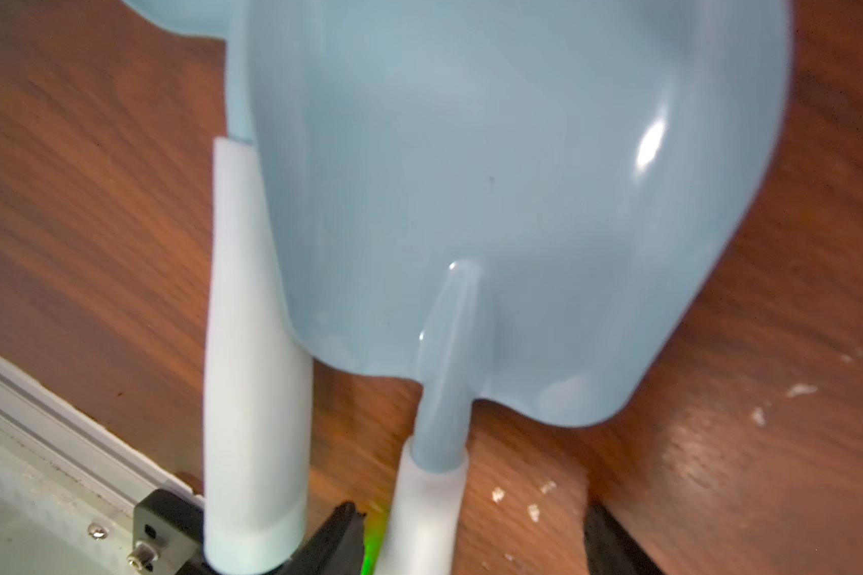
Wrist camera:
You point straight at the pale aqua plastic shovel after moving one centimetre to the right and nine centimetres up.
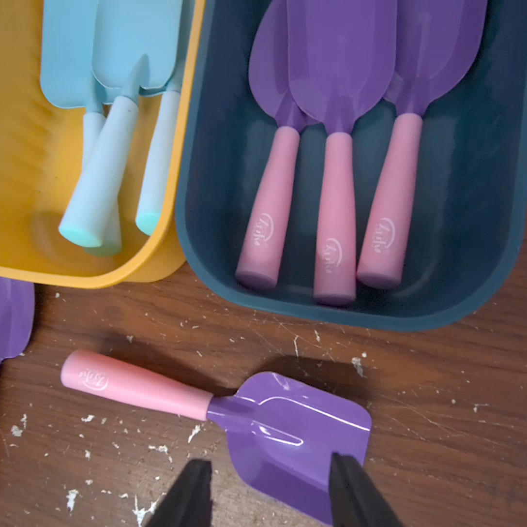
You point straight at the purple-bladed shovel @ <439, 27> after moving eleven centimetres to the right and thirteen centimetres up.
